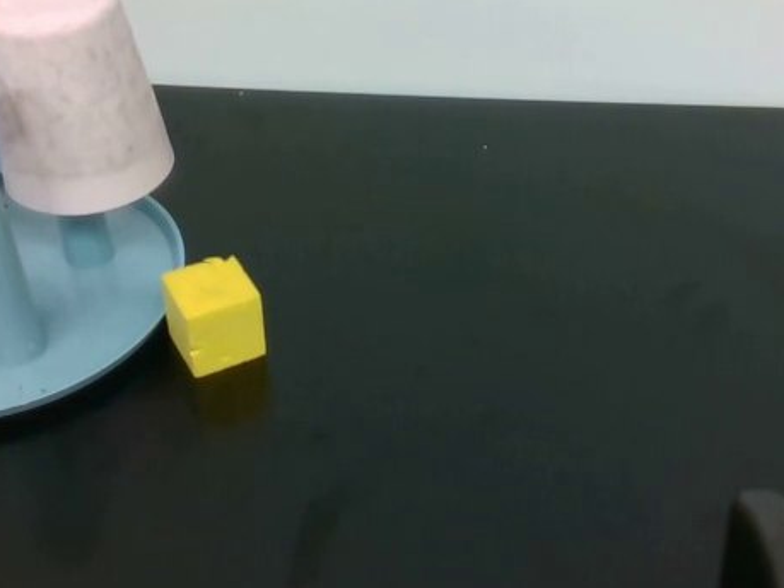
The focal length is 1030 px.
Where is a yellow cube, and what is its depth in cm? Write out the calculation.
Position in the image: (214, 305)
Edge pixels: (198, 264), (231, 364)
Size in pixels = √((231 − 198)² + (364 − 264)²) = 105 px
Actual size ≈ 4.1 cm
Depth = focal length × actual size ÷ size in pixels = 1030 × 4.1 ÷ 105 = 40.2 cm
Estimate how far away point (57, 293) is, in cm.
42.0
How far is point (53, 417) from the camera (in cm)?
37.5
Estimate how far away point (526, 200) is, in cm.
48.0
